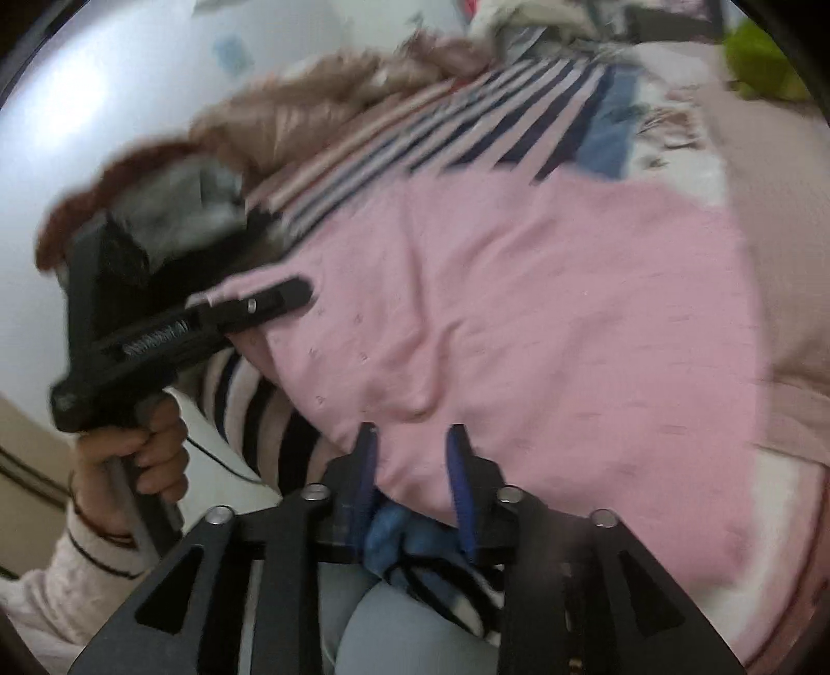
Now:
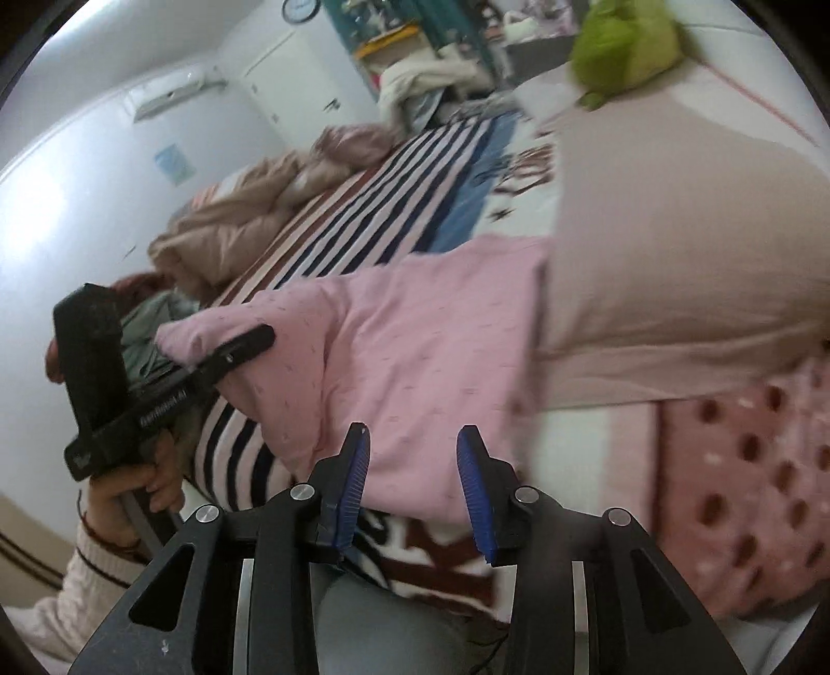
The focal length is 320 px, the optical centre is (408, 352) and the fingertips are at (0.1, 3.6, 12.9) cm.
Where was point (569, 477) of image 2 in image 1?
[754, 539]
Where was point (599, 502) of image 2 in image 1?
[768, 571]
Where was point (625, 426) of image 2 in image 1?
[803, 488]
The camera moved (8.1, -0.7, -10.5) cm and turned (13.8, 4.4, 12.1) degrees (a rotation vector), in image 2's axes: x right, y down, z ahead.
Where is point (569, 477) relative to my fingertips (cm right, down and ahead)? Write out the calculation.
Same point in image 1: (754, 539)
Lens distortion: too large to triangulate
Depth by eye ≈ 15.4 cm
Right of the camera ≈ 9.1 cm
Down from the camera ≈ 7.0 cm
Offset = (right, down, depth) − fingertips = (9.1, 7.0, 15.4) − (0.1, 3.6, 12.9) = (9.0, 3.4, 2.5) cm
If I closed now, would that point be between the fingertips? no
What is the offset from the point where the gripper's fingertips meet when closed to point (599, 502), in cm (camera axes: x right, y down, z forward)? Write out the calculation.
Same point in image 1: (768, 571)
Lens distortion: too large to triangulate
Depth by eye ≈ 13.4 cm
Right of the camera ≈ 10.2 cm
Down from the camera ≈ 8.0 cm
Offset = (right, down, depth) − fingertips = (10.2, 8.0, 13.4) − (0.1, 3.6, 12.9) = (10.1, 4.4, 0.5) cm
If I closed now, would that point be between the fingertips? no
